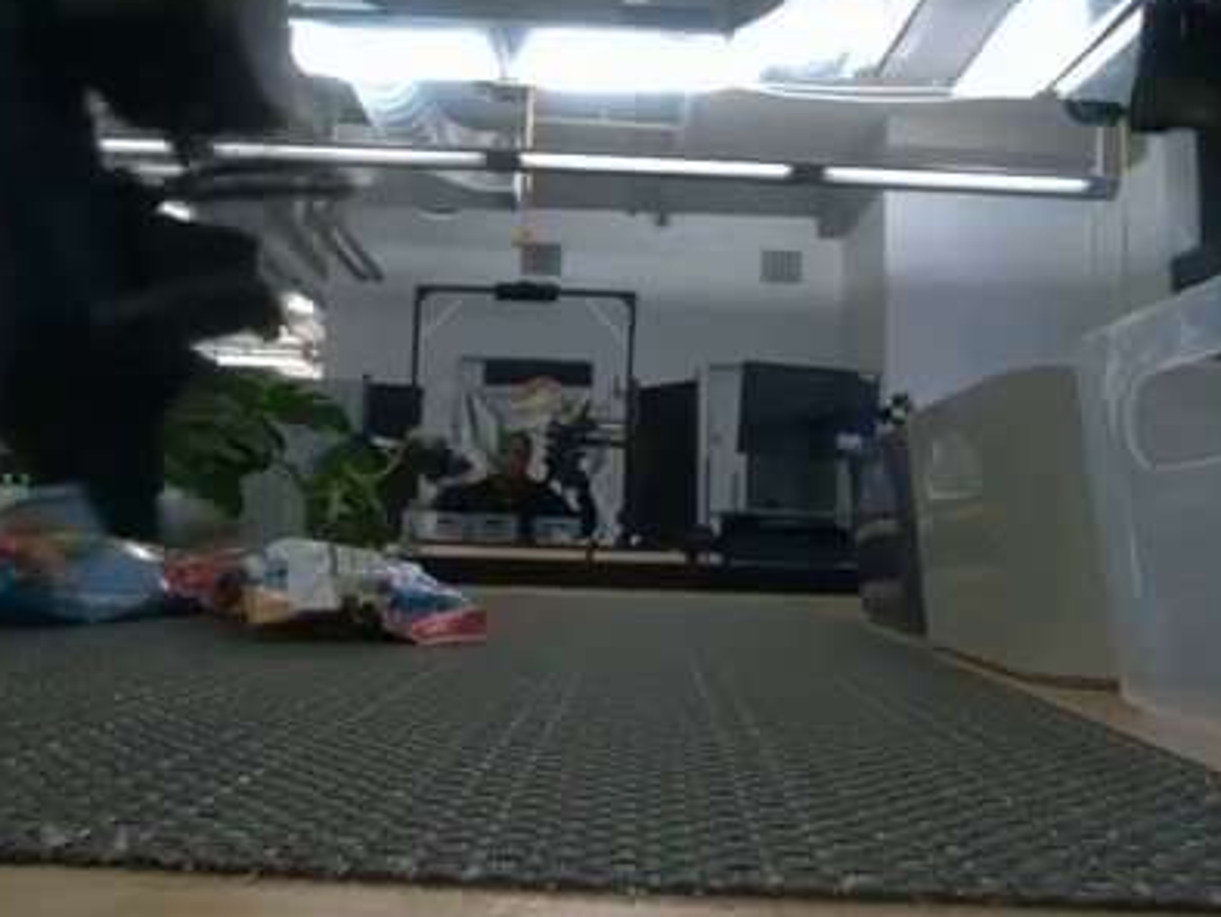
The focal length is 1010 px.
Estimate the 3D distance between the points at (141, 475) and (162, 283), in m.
0.102
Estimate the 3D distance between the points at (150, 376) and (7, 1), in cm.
13.4
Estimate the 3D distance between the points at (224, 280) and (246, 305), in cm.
1.1
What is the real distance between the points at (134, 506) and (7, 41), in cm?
16.9
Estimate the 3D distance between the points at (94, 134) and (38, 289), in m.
0.065
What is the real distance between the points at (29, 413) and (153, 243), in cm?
7.9
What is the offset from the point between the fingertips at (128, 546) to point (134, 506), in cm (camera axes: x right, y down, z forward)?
0.8, -1.7, -1.3
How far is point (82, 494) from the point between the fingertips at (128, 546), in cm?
2.7
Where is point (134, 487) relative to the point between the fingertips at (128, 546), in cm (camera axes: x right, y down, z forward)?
0.9, -2.4, -1.5
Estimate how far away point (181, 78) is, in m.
0.346
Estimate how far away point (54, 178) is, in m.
0.354
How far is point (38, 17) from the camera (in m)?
0.352
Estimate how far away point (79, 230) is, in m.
0.361
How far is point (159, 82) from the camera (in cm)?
34.6
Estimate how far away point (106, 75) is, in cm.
34.3
